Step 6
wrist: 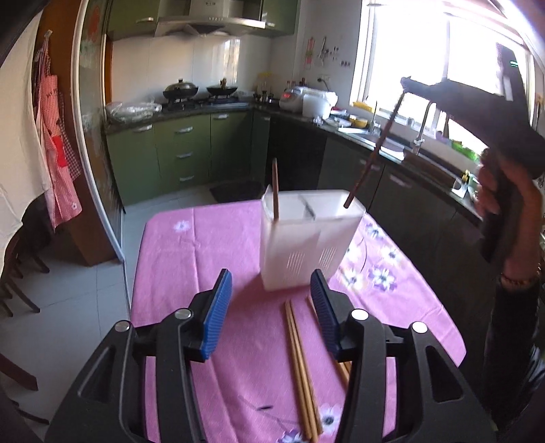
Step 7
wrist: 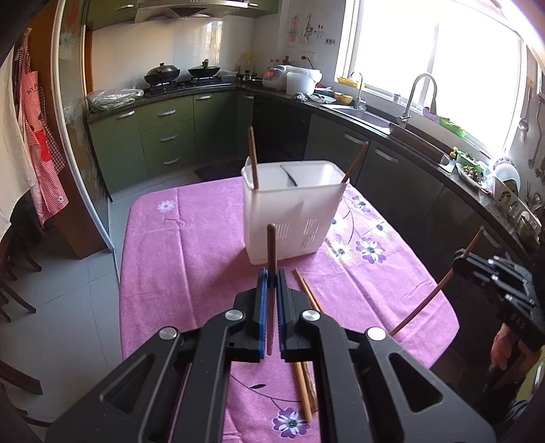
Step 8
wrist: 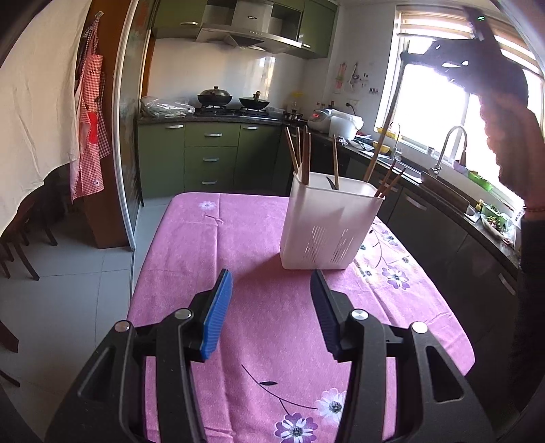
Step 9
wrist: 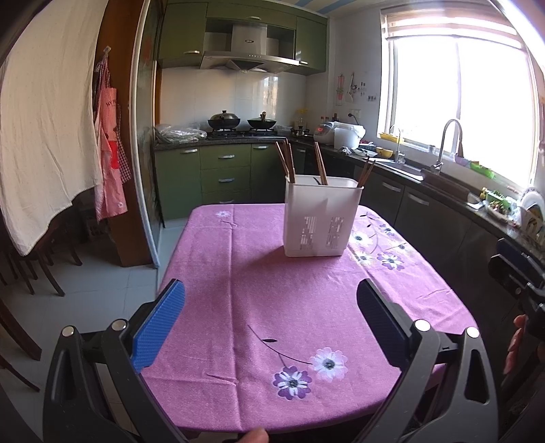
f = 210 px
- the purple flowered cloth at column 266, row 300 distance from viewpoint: 0.321 m.
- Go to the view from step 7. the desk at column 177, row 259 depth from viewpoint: 0.339 m.
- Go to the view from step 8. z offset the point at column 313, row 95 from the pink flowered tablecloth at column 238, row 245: 1.570 m.
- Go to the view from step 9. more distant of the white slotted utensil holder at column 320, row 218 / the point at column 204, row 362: The white slotted utensil holder at column 320, row 218.
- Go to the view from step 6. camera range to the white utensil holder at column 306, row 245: 0.285 m.
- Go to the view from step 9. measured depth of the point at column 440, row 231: 0.723 m.
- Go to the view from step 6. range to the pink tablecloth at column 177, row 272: 0.353 m.
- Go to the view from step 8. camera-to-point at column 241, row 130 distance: 1.655 m.
